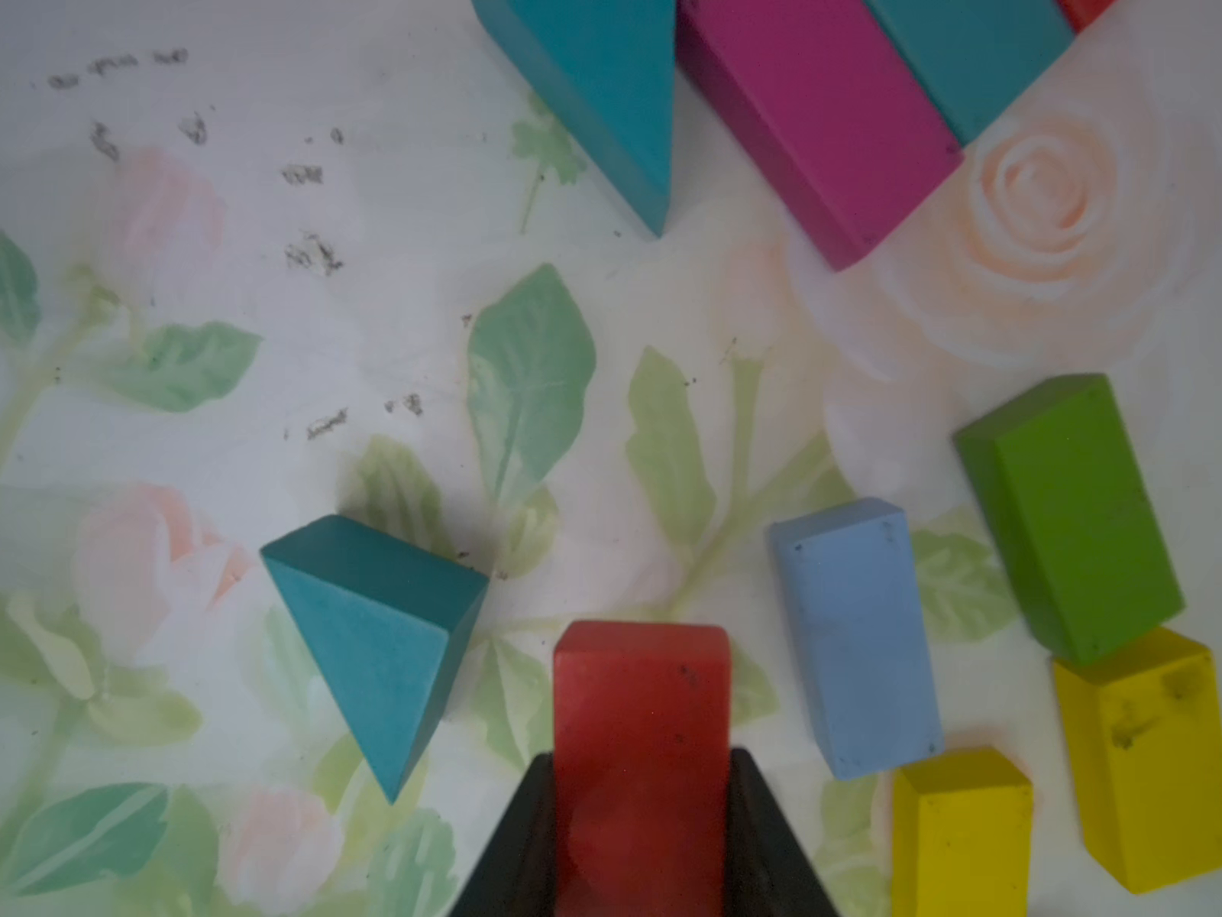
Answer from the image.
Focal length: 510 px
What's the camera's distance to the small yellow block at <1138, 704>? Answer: About 0.131 metres
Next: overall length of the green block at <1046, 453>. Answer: About 0.064 metres
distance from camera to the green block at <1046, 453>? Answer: About 0.120 metres
